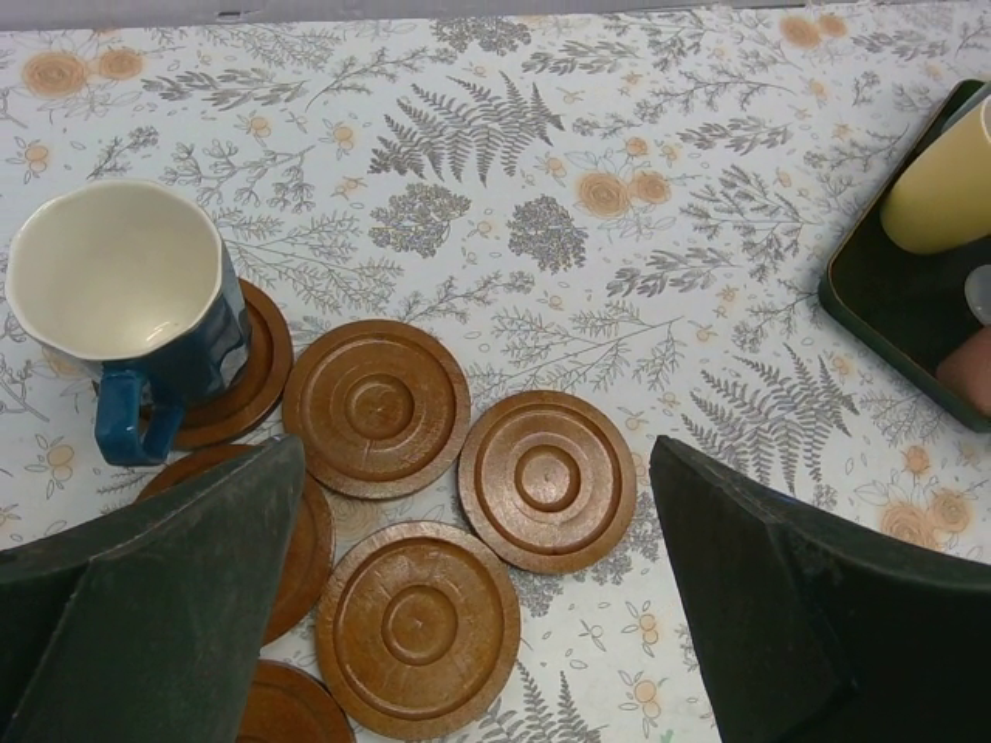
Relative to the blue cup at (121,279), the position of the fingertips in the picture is lower.
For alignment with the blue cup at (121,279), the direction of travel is left.
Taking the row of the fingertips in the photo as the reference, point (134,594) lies below it.
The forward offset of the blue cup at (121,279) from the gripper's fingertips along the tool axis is 13.4 centimetres.
